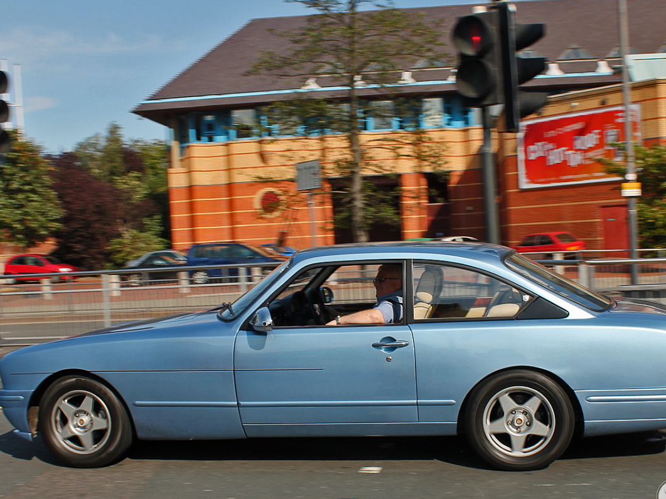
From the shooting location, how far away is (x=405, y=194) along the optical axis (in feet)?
56.4

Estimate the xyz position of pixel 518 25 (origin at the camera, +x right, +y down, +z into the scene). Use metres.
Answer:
(1.59, -1.92, 5.96)

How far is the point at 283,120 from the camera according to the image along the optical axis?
15.6 m

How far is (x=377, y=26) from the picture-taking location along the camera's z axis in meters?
14.8

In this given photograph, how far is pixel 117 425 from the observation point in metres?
4.69

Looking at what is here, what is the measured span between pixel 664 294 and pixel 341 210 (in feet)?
35.4

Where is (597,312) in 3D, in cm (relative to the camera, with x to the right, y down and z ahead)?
(167, 40, 438)

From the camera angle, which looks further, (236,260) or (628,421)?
(236,260)

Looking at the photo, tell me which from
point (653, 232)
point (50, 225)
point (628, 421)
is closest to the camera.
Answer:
point (628, 421)

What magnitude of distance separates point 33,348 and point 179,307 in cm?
526

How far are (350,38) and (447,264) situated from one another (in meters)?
11.3

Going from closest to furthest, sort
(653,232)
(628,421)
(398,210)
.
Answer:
(628,421) < (398,210) < (653,232)

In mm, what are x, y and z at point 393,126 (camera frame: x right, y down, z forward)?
(1472, -2994, 17062)

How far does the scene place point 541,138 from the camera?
2872 cm

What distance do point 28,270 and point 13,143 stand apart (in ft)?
19.6

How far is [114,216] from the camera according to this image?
42042 millimetres

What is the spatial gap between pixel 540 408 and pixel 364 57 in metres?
12.0

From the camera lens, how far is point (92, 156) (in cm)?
6347

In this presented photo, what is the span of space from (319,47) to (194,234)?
24.5 metres

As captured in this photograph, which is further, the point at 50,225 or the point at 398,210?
the point at 50,225

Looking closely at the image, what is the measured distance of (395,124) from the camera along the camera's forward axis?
16.6 meters

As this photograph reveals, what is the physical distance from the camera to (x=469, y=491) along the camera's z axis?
4026 mm

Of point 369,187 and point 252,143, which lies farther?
point 252,143
